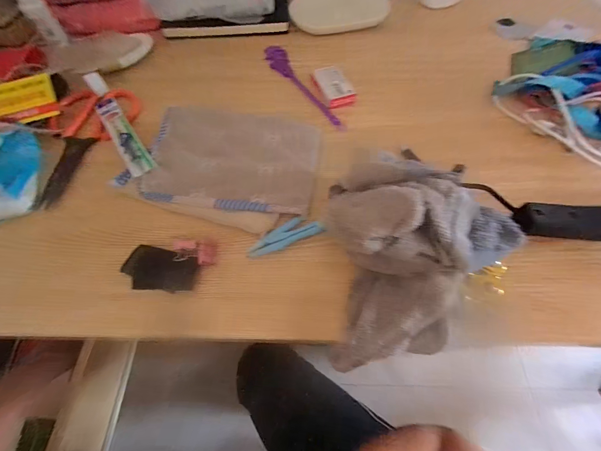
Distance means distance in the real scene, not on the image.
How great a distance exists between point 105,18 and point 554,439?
1423 mm

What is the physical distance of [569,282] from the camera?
24.0cm

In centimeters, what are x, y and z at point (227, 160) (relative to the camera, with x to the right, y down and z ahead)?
(-8.1, -7.2, 29.8)

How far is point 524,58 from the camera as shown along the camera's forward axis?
0.38 meters

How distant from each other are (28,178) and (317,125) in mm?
323

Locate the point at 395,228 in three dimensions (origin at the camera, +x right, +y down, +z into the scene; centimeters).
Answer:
(6.4, 0.2, 18.1)

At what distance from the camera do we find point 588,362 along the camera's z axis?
0.81 metres

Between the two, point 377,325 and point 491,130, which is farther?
point 491,130

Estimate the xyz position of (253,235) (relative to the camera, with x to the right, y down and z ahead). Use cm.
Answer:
(-4.6, 0.9, 26.1)

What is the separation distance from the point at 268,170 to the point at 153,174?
0.402 feet

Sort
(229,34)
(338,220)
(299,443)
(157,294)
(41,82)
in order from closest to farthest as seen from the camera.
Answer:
1. (338,220)
2. (157,294)
3. (41,82)
4. (299,443)
5. (229,34)

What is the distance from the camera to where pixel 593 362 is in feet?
2.64

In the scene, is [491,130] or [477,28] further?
[477,28]

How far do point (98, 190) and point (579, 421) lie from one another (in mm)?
1282

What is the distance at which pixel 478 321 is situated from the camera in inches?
8.46

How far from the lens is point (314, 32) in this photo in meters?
0.45

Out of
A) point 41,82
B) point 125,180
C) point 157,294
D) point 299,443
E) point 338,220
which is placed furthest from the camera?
point 299,443

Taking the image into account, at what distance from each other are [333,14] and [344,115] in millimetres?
241

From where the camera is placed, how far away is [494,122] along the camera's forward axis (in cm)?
33.2

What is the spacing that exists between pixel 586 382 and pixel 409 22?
1102 millimetres

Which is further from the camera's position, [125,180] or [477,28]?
[477,28]

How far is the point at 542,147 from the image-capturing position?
1.018 ft

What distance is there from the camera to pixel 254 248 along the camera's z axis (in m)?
0.25
